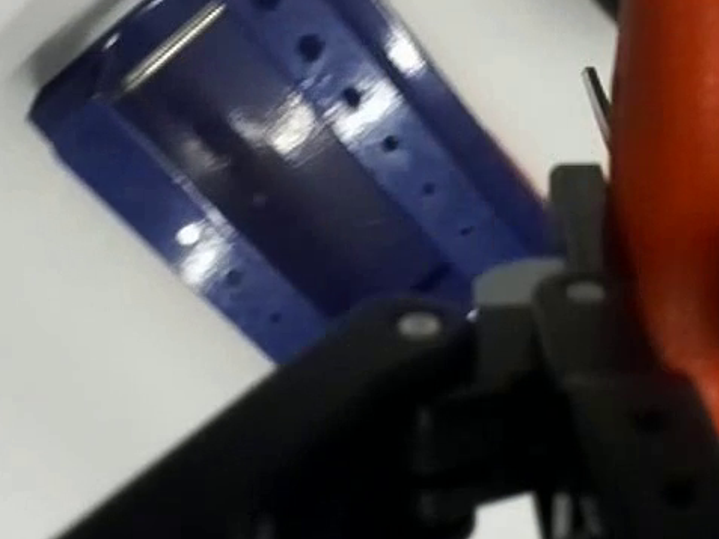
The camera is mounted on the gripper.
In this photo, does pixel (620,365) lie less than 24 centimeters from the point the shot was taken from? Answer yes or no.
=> Yes.
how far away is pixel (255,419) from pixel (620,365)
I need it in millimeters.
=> Approximately 37 millimeters.
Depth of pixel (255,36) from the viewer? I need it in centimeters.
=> Approximately 43 centimeters.
